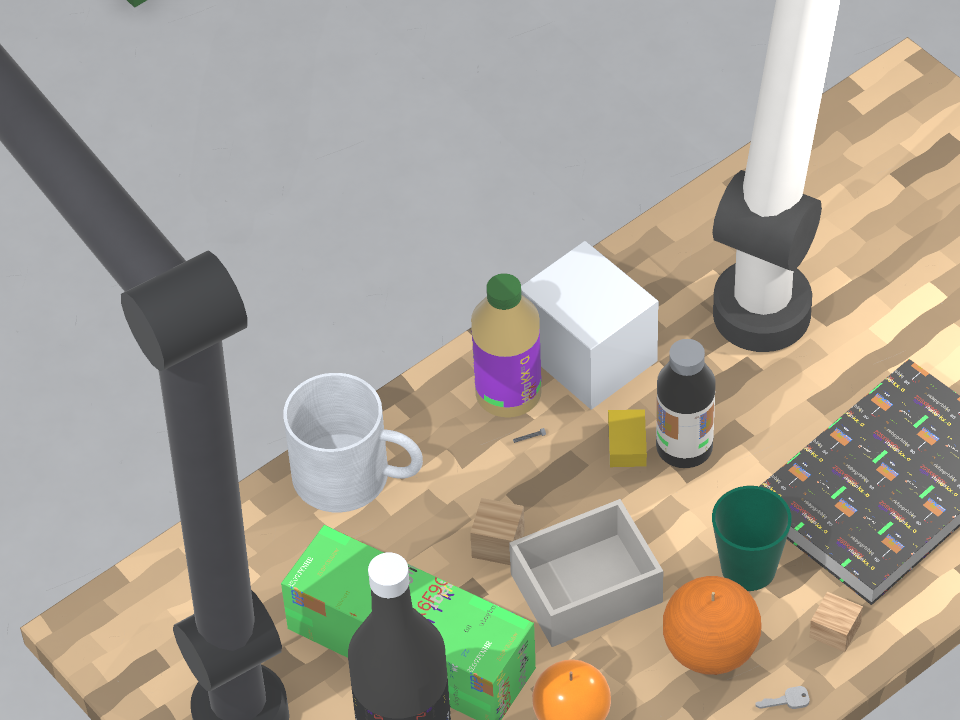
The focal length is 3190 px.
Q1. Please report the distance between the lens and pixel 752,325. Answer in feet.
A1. 9.4 ft

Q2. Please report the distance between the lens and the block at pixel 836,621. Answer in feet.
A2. 8.8 ft

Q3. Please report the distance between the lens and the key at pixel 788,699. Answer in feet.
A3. 8.7 ft

